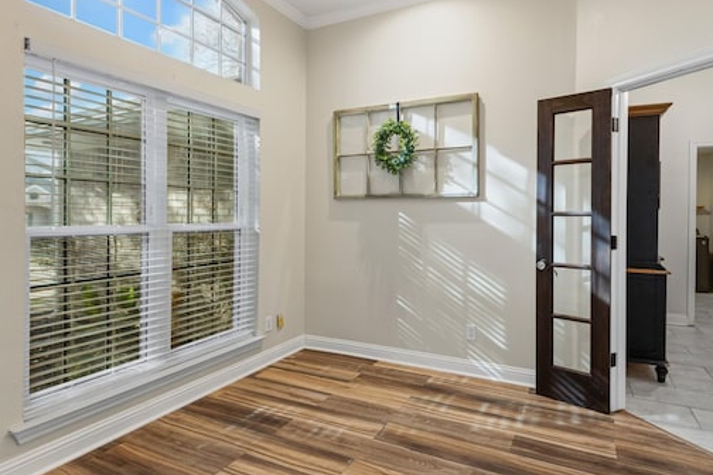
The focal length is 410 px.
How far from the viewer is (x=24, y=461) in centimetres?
220

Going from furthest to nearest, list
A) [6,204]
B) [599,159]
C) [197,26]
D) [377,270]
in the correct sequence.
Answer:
[377,270] > [197,26] > [599,159] > [6,204]

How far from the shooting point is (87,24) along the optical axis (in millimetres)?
2304

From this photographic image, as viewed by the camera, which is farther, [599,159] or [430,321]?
[430,321]

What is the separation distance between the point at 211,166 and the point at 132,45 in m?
0.92

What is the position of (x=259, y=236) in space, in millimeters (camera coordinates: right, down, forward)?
(-793, -13, 3493)

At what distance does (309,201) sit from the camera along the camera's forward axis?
396cm

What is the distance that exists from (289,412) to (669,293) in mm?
4670

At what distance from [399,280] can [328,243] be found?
2.54ft

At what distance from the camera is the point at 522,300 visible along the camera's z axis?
307 centimetres

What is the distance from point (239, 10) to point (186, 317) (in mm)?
2414

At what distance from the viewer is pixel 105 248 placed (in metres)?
2.54

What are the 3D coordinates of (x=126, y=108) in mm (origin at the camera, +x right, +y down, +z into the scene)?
(-1390, -793, 2575)

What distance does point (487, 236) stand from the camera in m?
3.17

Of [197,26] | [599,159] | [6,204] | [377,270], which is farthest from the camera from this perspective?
[377,270]

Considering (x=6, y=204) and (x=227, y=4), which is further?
(x=227, y=4)

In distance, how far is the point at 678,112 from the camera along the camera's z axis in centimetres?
467

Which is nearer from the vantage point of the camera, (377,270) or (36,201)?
(36,201)

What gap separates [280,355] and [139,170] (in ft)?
6.40

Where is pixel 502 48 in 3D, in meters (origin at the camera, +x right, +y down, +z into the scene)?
(1.14, -1.46, 3.02)

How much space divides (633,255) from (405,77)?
2.39 meters

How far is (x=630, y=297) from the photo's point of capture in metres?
3.12

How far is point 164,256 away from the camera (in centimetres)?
283
